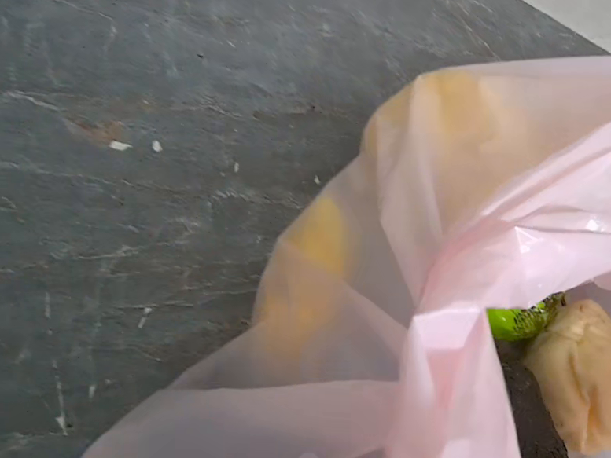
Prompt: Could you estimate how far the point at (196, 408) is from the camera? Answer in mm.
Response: 214 mm.

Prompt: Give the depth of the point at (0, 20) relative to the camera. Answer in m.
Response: Roughly 0.285 m from the viewpoint.

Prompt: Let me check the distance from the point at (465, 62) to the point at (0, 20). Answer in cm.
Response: Best guess: 26.6 cm.

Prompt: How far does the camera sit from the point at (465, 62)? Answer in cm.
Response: About 39.3 cm from the camera.

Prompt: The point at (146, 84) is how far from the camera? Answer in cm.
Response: Maybe 29.2 cm.

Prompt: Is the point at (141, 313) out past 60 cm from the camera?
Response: nope

